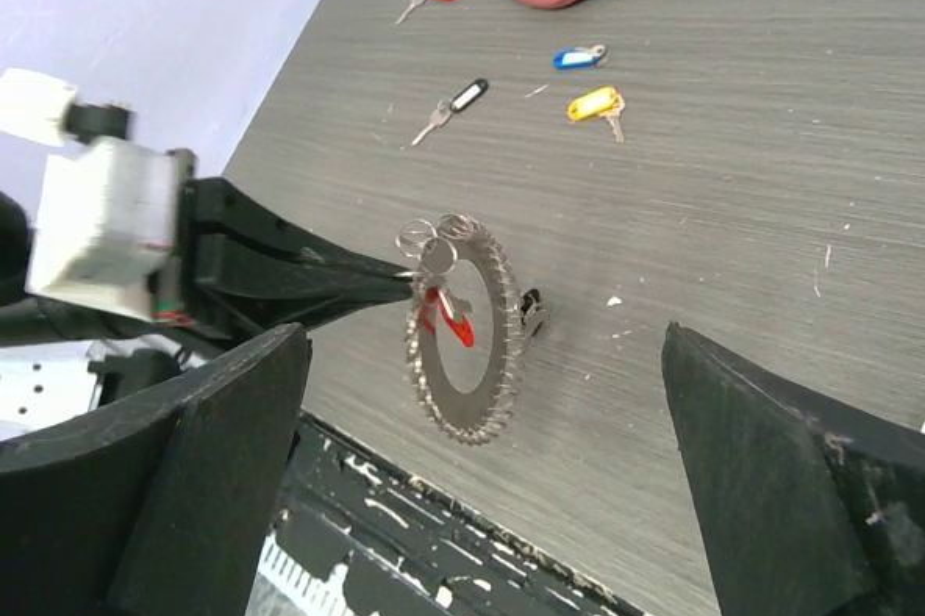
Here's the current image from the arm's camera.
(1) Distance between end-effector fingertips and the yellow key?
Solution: 45.0 cm
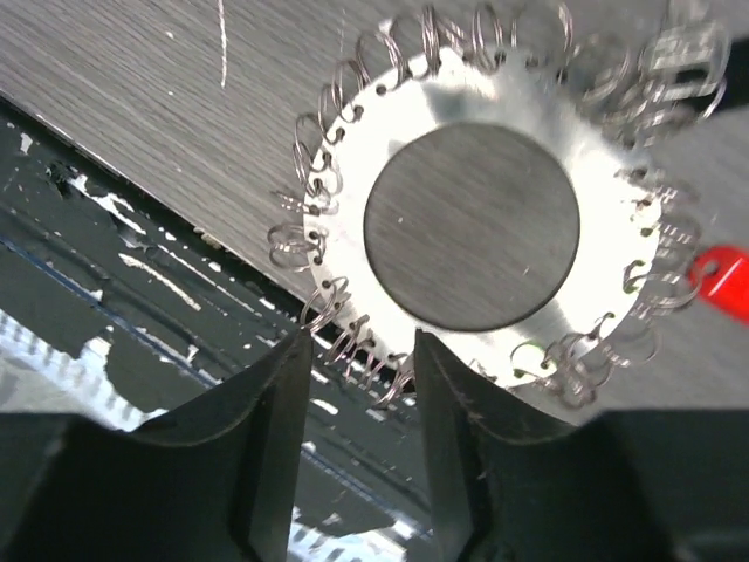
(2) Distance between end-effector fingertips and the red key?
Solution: 13.6 cm
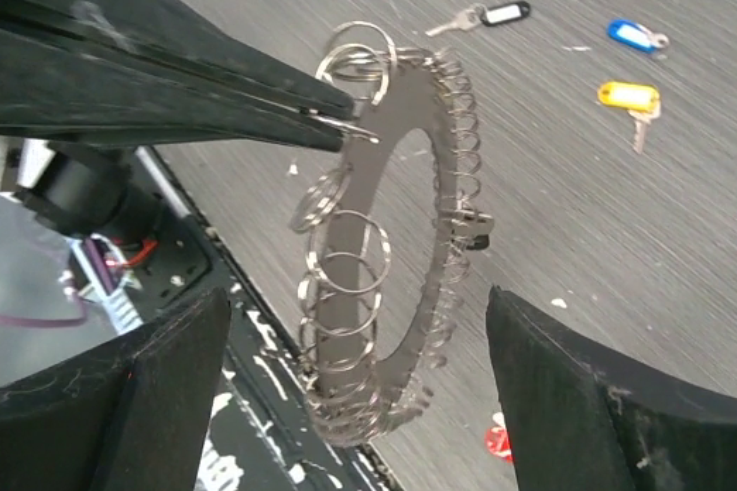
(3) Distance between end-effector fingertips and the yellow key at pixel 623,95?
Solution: 42.3 cm
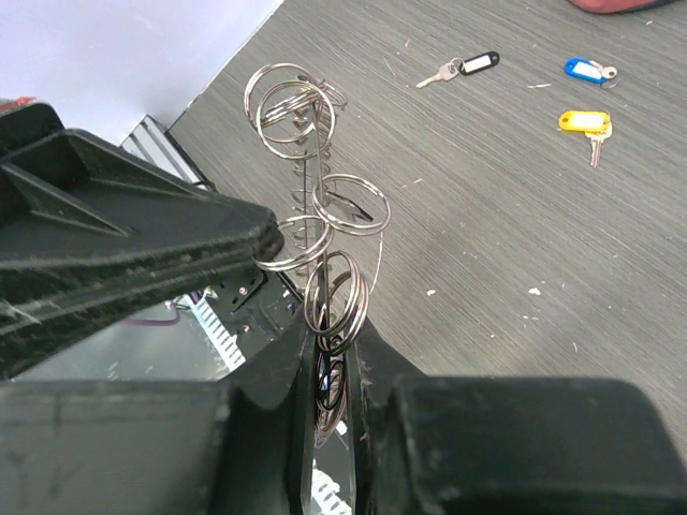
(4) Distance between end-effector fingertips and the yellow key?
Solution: 43.3 cm
